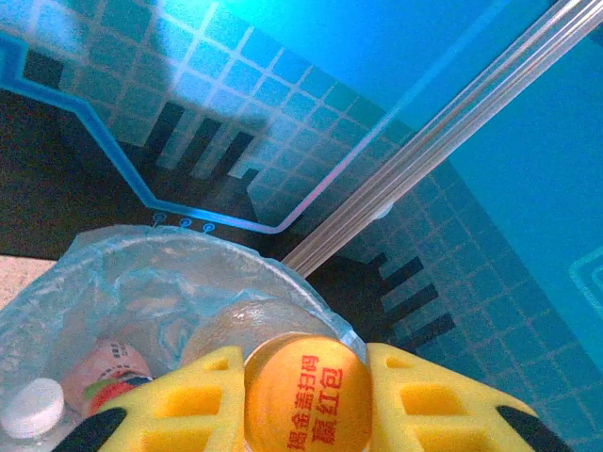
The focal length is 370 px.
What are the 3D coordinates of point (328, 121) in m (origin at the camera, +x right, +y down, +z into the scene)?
(0.031, -0.132, 0.447)

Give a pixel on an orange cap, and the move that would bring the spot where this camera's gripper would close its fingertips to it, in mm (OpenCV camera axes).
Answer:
(306, 386), offset (-1, -2, -18)

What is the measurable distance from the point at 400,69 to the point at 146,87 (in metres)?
0.272

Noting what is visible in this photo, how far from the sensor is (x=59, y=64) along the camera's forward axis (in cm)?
31.3

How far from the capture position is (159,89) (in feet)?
1.175

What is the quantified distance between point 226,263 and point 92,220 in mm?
268

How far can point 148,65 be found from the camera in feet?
1.104

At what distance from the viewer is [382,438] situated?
0.065 m

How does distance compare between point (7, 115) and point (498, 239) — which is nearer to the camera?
point (7, 115)

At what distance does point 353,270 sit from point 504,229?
23.5 cm

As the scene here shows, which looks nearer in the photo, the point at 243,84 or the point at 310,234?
the point at 243,84

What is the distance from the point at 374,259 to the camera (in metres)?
0.566

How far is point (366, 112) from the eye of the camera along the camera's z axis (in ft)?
1.483

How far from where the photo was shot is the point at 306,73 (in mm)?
388

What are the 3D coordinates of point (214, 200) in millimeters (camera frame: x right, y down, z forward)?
(-120, -40, 501)

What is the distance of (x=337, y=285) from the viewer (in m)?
0.616

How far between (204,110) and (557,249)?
0.400 m
